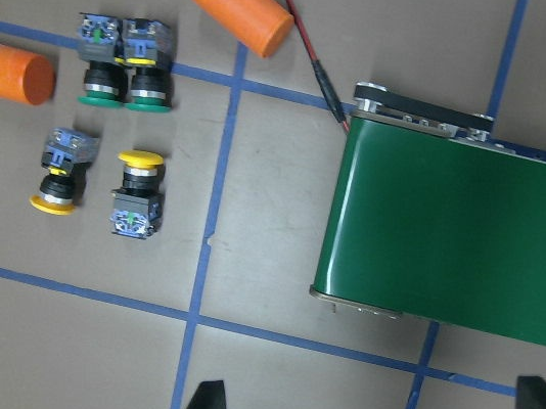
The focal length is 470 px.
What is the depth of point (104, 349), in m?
0.493
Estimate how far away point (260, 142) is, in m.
0.453
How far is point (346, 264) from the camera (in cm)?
39.5
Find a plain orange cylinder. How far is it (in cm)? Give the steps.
Position in the image: (26, 71)
Endpoints: (27, 51), (27, 102)
Apparent size = 102 - 51 = 51 px
Actual size ≈ 4.4 cm
Depth = focal length * actual size / apparent size = 470 * 4.4 / 51 = 40.5 cm
